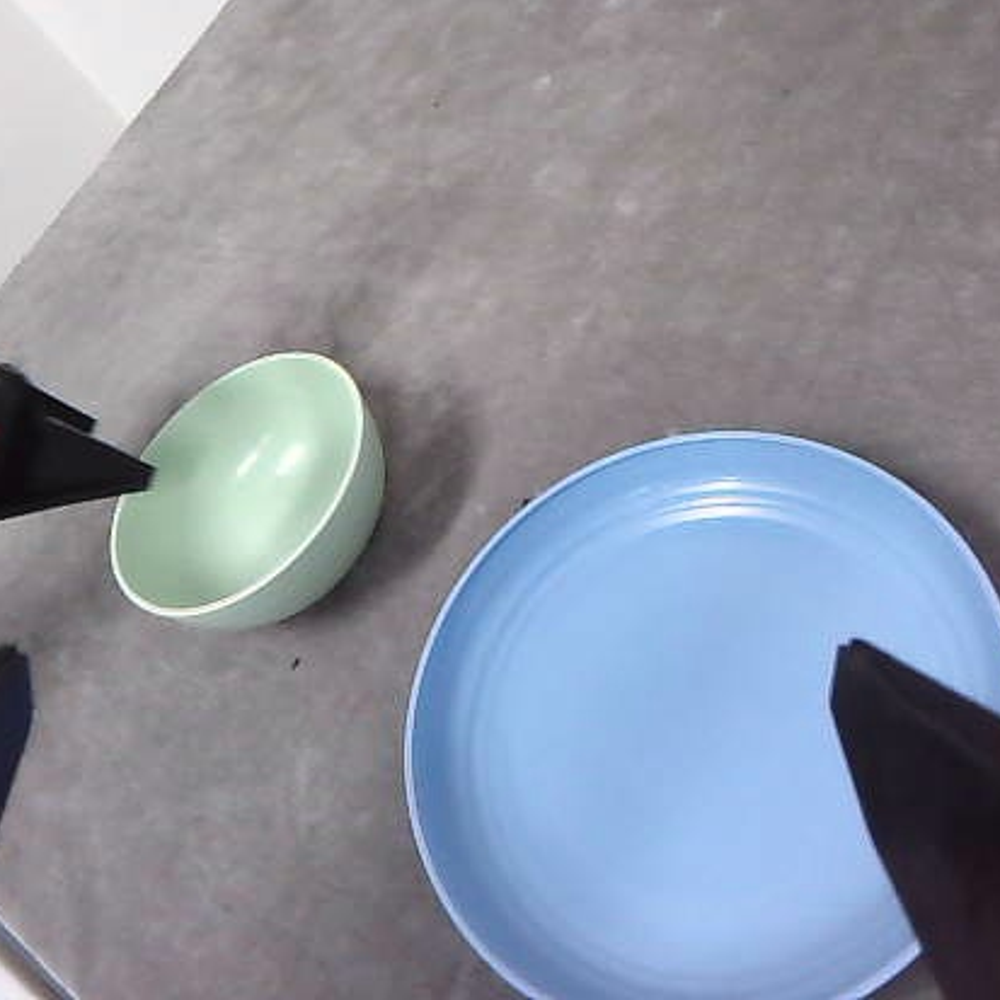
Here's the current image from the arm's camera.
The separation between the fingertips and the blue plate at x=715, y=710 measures ten inches.
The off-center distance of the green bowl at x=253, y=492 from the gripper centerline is three inches left.
